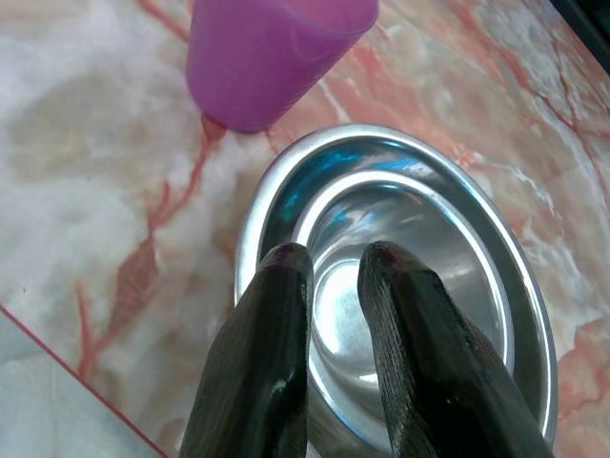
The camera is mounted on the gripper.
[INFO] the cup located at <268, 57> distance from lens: 14.1 centimetres
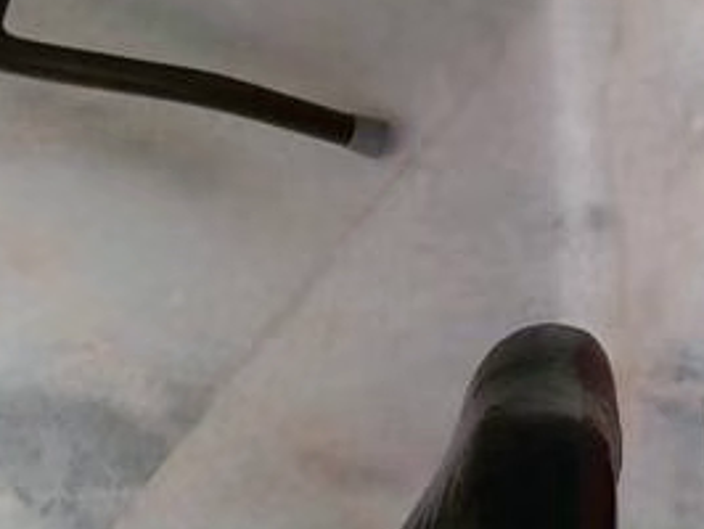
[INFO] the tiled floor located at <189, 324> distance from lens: 71.8 centimetres
